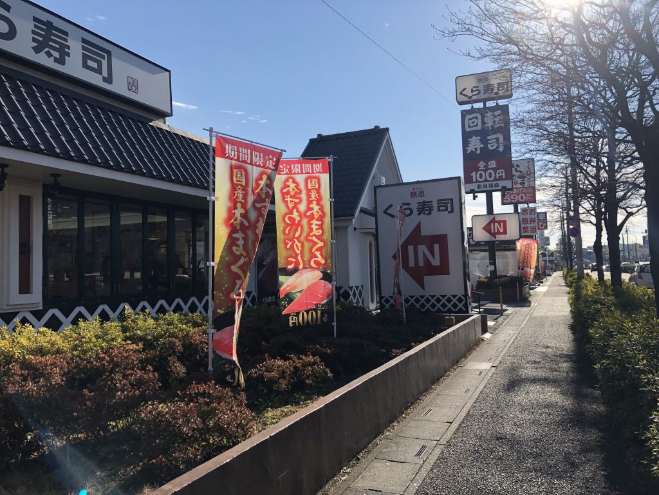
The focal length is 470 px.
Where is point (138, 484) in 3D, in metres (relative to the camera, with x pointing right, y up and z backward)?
(-1.43, -1.77, -3.55)

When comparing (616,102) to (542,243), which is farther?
(542,243)

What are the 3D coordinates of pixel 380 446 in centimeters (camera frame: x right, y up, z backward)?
(59, -231, -548)

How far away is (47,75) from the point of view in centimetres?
840

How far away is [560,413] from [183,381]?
5.02 metres

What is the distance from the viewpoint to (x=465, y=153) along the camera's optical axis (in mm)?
19812

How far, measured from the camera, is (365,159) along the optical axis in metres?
17.6

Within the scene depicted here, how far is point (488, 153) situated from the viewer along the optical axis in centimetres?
1947

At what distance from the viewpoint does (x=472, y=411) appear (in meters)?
6.66

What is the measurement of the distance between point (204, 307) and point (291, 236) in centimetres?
498

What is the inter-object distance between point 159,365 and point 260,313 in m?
3.15

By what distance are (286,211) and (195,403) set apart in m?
4.13

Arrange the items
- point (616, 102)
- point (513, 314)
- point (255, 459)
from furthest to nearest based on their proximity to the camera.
point (513, 314)
point (616, 102)
point (255, 459)

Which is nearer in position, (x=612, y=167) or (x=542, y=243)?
(x=612, y=167)

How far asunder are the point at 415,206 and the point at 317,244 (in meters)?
5.92

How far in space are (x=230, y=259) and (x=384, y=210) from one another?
28.5 ft

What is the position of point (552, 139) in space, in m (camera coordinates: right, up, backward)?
(5.35, 2.59, -11.37)

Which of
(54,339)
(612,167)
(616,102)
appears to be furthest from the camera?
(612,167)

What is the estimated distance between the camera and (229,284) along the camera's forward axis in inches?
212

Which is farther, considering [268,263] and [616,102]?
[268,263]

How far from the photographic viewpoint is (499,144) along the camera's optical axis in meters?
19.4

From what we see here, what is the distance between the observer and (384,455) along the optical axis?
523 centimetres

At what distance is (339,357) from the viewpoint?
23.4 ft
